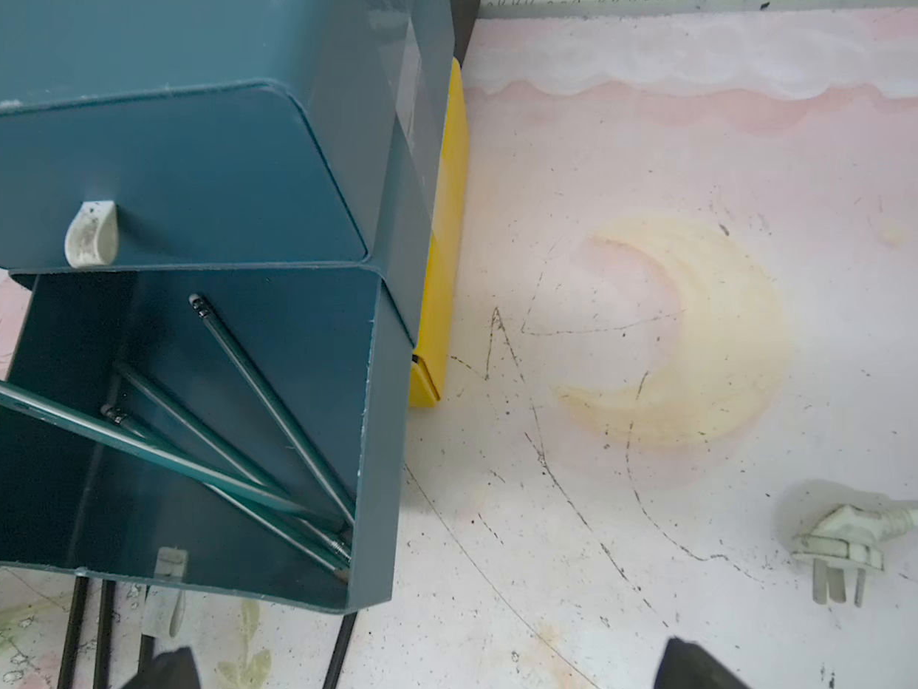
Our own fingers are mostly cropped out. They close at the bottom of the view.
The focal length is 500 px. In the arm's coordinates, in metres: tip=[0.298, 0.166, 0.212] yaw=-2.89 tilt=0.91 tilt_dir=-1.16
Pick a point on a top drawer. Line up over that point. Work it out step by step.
Top drawer: pixel (180, 172)
Going straight down, the gripper lands at: (494, 649)
Error right in the image: about -0.077 m
Error up in the image: about 0.128 m
Image right, in the arm's axes = (cos(yaw), sin(yaw)) = (cos(-2.89), sin(-2.89)) = (-0.969, -0.249)
Image up, in the arm's axes = (-sin(yaw), cos(yaw)) = (0.249, -0.969)
Move = error right * image right + error up * image up = -0.077 * (-0.969, -0.249) + 0.128 * (0.249, -0.969) = (0.106, -0.105) m
Goal = tip + move = (0.298, 0.166) + (0.106, -0.105) = (0.404, 0.061) m
Length of the move = sqrt(0.106^2 + (-0.105)^2) = 0.149 m
Lined up before moving (within 0.02 m)? 0.149 >= 0.02, so no
